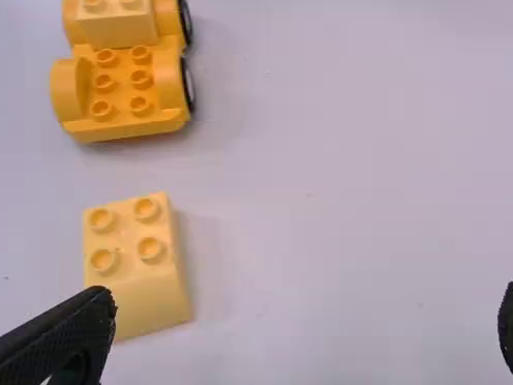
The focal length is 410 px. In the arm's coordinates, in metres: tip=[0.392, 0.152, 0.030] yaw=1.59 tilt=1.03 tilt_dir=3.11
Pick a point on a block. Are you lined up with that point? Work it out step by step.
Block: at (136, 263)
Spot straight below the gripper: (298, 349)
Gap right in the picture ≈ -0.059 m
Gap up in the picture ≈ 0.025 m
Picture right, in the arm's axes = (cos(yaw), sin(yaw)) = (cos(1.59), sin(1.59)) = (-0.019, 1.000)
Picture up, in the arm's axes = (-sin(yaw), cos(yaw)) = (-1.000, -0.019)
Move = gap right · picture right + gap up · picture up = -0.059 · (-0.019, 1.000) + 0.025 · (-1.000, -0.019) = (-0.024, -0.059) m
Target = tip + move = (0.392, 0.152) + (-0.024, -0.059) = (0.368, 0.093) m
Distance to move = √((-0.024)² + (-0.059)²) = 0.064 m
Lined up (within 0.02 m)? 0.064 ≥ 0.02, so no
